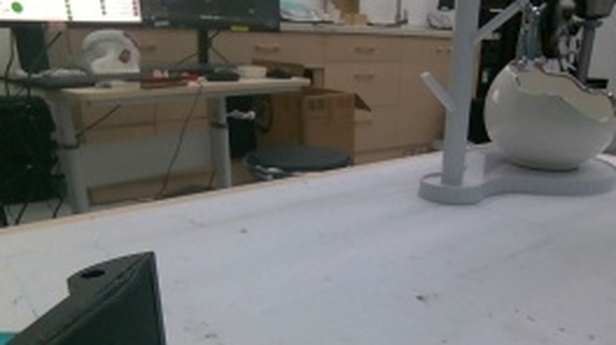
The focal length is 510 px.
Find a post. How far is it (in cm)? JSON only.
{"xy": [463, 73], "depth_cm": 42.9}
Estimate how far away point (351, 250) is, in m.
0.351
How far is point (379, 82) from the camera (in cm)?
306.4
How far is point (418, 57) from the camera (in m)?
3.187
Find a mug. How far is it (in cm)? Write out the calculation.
Position in the image: (547, 113)
Endpoints: (486, 95), (606, 147)
Span in the image = √((606 - 486)² + (147 - 95)²) = 131 px
True span ≈ 13.0 cm
Depth = focal length × true span / span in the image = 510 × 13.0 / 131 = 50.6 cm
